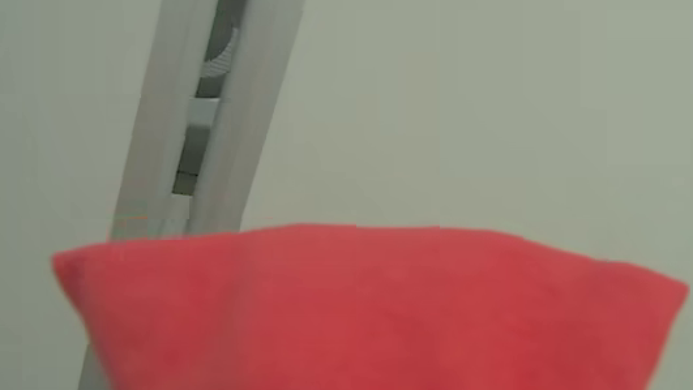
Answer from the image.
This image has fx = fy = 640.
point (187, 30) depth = 44.3 centimetres
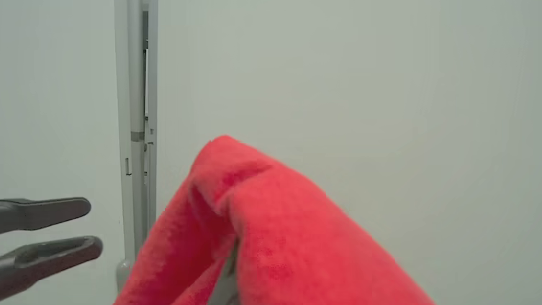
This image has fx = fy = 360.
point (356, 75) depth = 56.7 centimetres
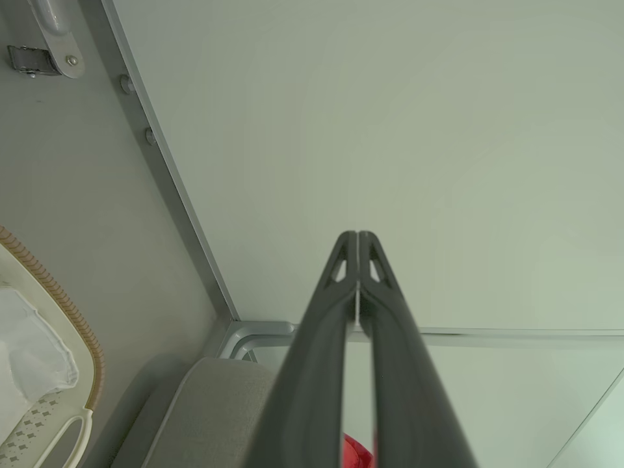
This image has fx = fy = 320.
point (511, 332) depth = 77.9 centimetres
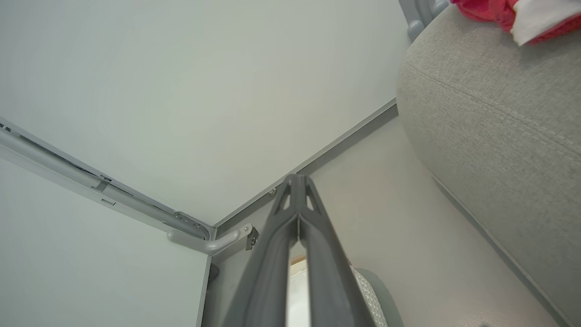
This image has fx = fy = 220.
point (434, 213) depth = 47.8 centimetres
